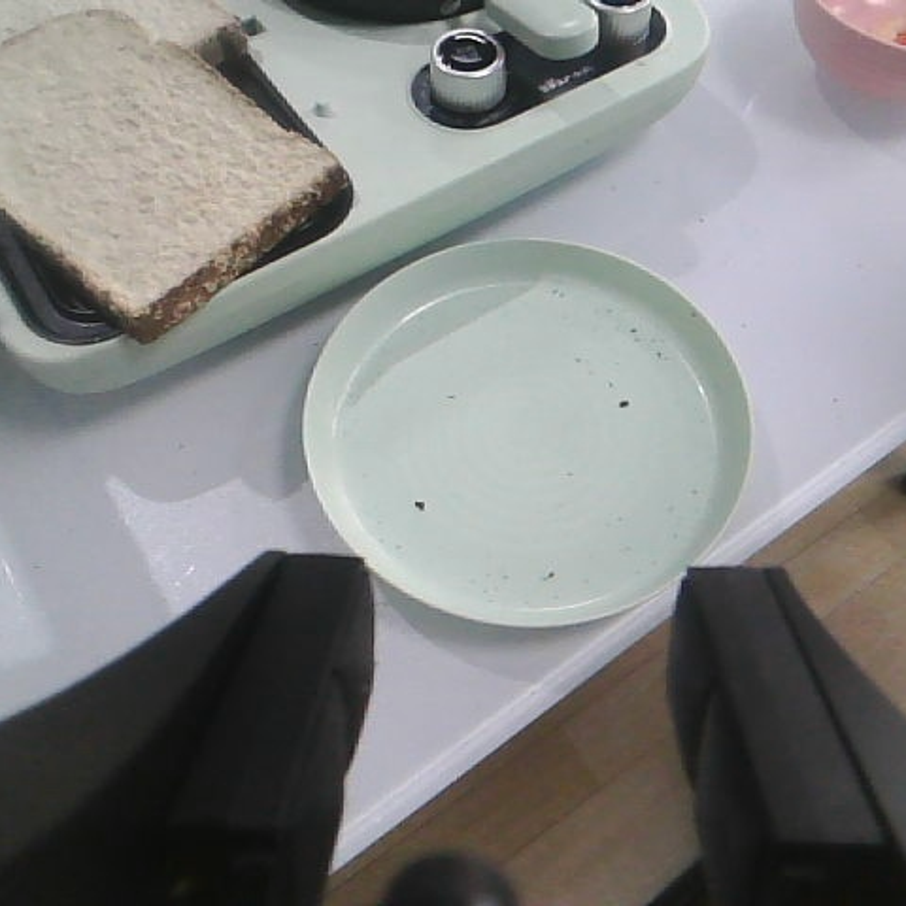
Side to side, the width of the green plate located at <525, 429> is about eighteen centimetres.
